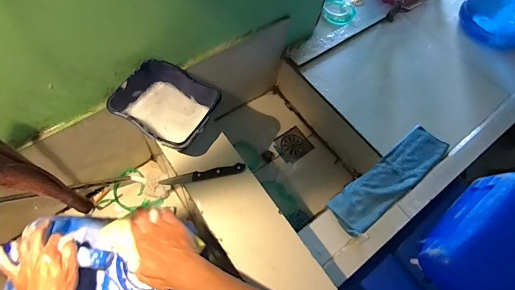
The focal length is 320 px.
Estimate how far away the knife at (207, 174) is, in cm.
66.9
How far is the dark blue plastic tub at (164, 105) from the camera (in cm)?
69.5
